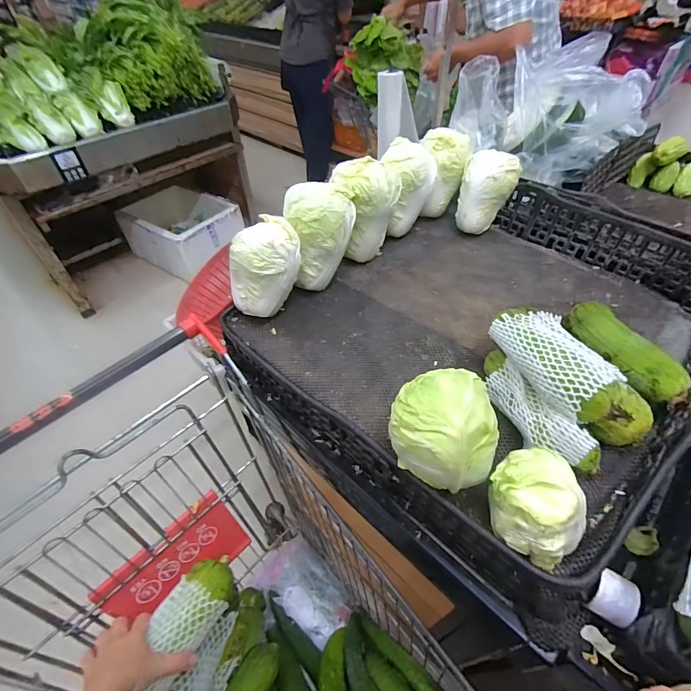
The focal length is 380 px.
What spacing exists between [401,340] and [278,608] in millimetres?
586

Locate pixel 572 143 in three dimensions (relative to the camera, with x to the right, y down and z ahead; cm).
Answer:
(52.0, -46.2, 87.5)

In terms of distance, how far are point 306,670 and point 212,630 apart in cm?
21.9

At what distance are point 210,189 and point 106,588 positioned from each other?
2.068 m

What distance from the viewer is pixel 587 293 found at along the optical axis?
0.741 metres

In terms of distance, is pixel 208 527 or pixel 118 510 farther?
pixel 208 527

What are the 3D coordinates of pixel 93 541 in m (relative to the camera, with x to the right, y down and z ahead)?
(-0.363, 0.282, 0.550)

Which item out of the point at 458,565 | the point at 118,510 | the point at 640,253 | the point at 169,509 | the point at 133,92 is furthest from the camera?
the point at 133,92

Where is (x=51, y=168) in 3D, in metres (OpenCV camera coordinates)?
(-1.168, -0.705, 1.519)

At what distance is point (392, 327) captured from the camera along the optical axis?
68.6 cm

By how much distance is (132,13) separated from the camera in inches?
62.18

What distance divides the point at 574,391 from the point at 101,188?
6.605 feet

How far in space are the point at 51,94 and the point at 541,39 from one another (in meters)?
1.832

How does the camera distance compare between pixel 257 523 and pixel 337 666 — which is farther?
pixel 257 523

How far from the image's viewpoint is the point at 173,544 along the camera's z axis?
0.644 m

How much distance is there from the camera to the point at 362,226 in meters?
0.731

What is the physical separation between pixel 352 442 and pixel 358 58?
1.875m

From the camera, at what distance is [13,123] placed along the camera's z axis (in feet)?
4.718

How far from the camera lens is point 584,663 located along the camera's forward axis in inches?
17.18

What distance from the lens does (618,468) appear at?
50.3 cm

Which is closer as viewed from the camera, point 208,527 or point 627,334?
point 627,334

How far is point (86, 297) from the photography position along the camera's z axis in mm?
1998

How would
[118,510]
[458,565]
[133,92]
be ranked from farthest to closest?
[133,92], [118,510], [458,565]
